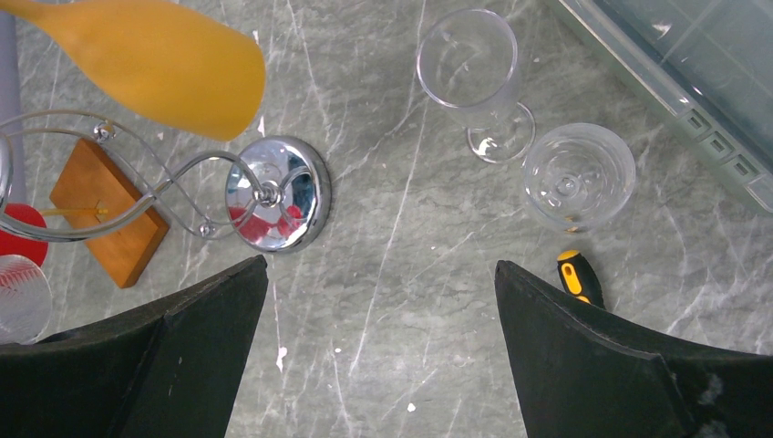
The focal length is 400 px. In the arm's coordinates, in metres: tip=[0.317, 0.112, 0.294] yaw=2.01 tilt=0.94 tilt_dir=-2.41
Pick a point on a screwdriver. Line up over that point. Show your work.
Screwdriver: pixel (581, 283)
Where the gripper would land: (490, 238)
Error right in the image ≈ 0.085 m
Error up in the image ≈ -0.038 m
Image right, in the arm's axes = (cos(yaw), sin(yaw)) = (cos(2.01), sin(2.01)) = (-0.425, 0.905)
Image up, in the arm's axes = (-sin(yaw), cos(yaw)) = (-0.905, -0.425)
Move = error right * image right + error up * image up = 0.085 * (-0.425, 0.905) + (-0.038) * (-0.905, -0.425) = (-0.002, 0.093) m
New position = tip + move = (0.317, 0.112) + (-0.002, 0.093) = (0.315, 0.205) m
Distance to move = sqrt((-0.002)^2 + 0.093^2) = 0.093 m
Lined up to begin with (within 0.02 m)? 0.093 >= 0.02, so no
